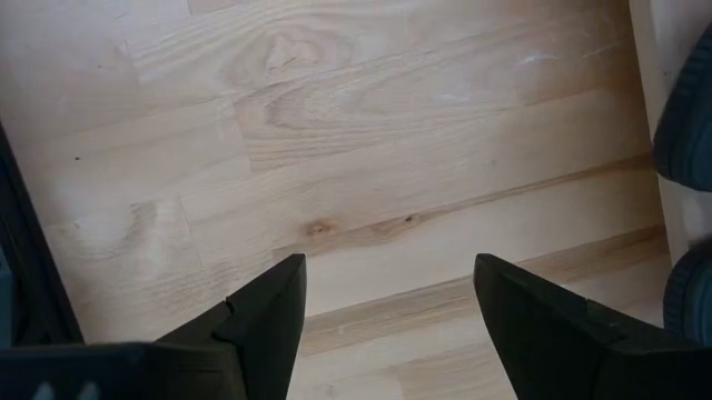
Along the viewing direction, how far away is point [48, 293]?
202 millimetres.
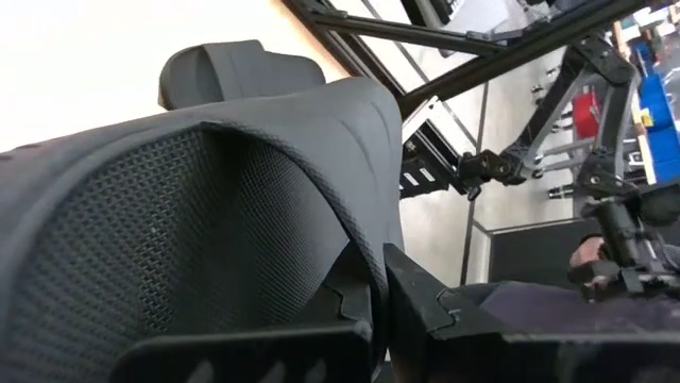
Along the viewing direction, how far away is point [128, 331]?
88 millimetres.
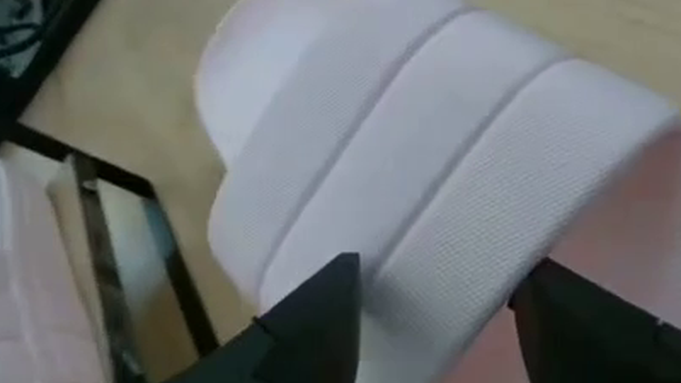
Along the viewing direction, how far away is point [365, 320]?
112 millimetres.
